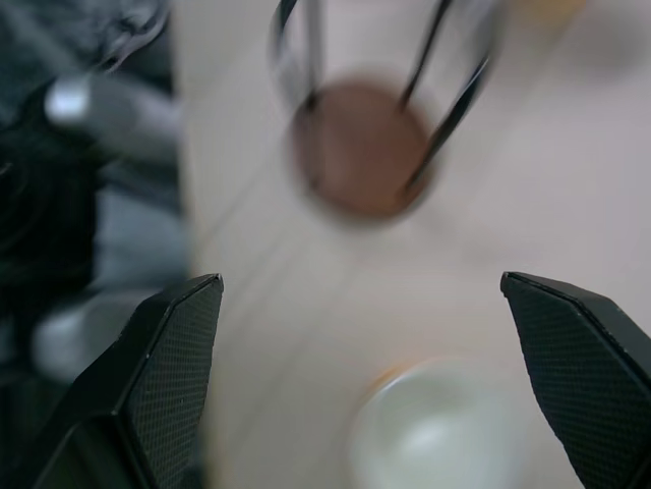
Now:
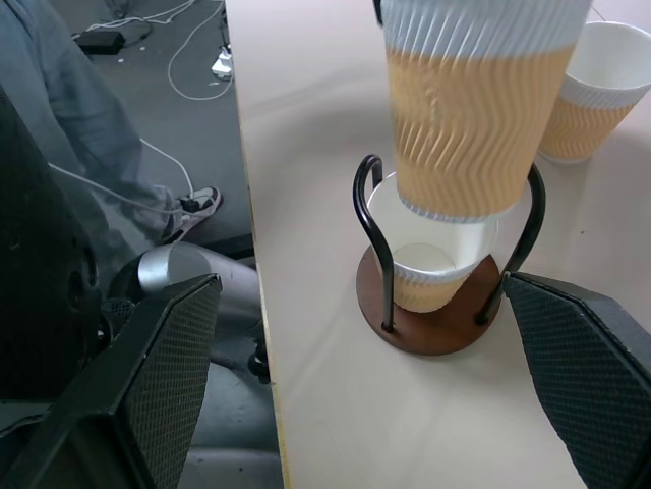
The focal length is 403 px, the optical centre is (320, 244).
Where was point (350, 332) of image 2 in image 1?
[274, 206]
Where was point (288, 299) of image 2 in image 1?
[212, 161]
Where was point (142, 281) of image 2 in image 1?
[57, 114]
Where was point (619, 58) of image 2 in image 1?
out of view
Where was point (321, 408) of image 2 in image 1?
[235, 276]
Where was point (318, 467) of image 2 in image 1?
[226, 328]
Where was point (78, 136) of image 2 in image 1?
out of view
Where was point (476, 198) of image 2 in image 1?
moved
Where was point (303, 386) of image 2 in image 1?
[219, 254]
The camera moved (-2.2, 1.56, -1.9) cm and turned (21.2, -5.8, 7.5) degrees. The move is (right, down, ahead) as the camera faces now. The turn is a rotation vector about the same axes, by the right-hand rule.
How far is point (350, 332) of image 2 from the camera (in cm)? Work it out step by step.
Match in image 1: (274, 206)
Lens distortion: small
Corrected for the turn = (274, 206) rotated by (-21.2, 5.8, -7.5) degrees = (320, 361)
Shift in x = 320 − 350 = -30 px
Pixels from centre = 320 − 320 = 0 px
Depth = (focal length × move right − pixels from centre × move ahead) / shift = (403 × (-2.2) − 0 × (-1.9)) / (-30) = (-886.6 − 0) / (-30) = -886.6 / (-30) = 29.6 cm
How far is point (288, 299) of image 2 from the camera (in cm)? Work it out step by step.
Match in image 1: (212, 161)
Lens distortion: small
Corrected for the turn = (212, 161) rotated by (-21.2, 5.8, -7.5) degrees = (255, 324)
Shift in x = 255 − 288 = -33 px
Pixels from centre = 255 − 320 = -65 px
Depth = (focal length × move right − pixels from centre × move ahead) / shift = (403 × (-2.2) − (-65) × (-1.9)) / (-33) = (-886.6 − 123.5) / (-33) = -1010.1 / (-33) = 30.6 cm
